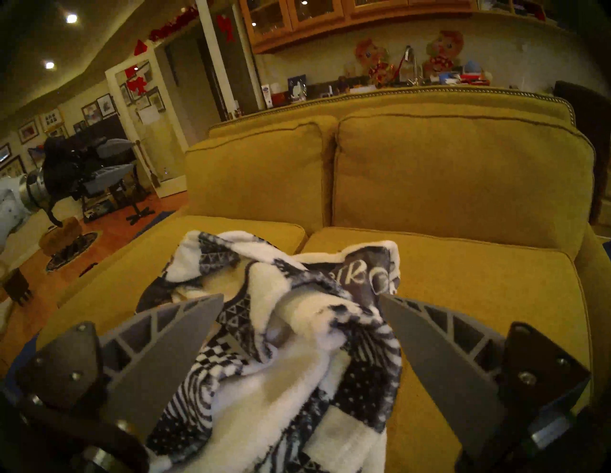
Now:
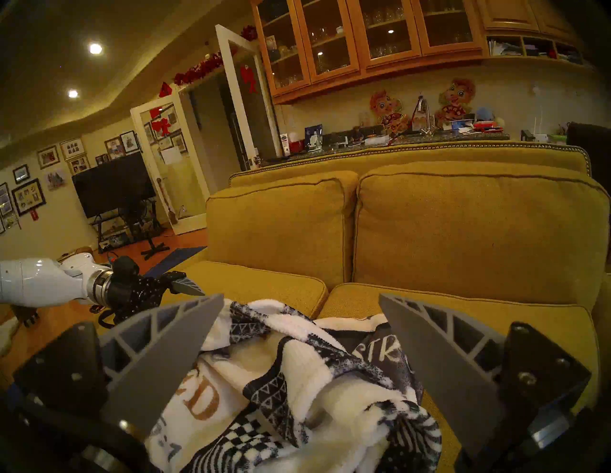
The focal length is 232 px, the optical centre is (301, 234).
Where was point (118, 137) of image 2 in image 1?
[95, 102]
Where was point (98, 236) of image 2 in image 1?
[82, 206]
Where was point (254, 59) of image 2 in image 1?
[232, 8]
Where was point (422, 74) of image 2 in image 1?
[409, 23]
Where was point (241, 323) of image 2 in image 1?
[211, 252]
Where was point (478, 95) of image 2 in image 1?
[466, 48]
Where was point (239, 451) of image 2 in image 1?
[205, 369]
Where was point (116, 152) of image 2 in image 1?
[93, 118]
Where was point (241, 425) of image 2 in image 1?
[211, 348]
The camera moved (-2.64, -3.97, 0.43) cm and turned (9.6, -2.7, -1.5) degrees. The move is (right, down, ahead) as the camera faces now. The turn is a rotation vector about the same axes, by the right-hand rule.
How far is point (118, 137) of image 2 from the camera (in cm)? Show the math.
Match in image 1: (95, 102)
Lens distortion: too large to triangulate
Estimated depth: about 388.7 cm
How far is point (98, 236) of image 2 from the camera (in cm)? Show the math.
Match in image 1: (82, 206)
Lens distortion: too large to triangulate
Estimated depth: about 384.0 cm
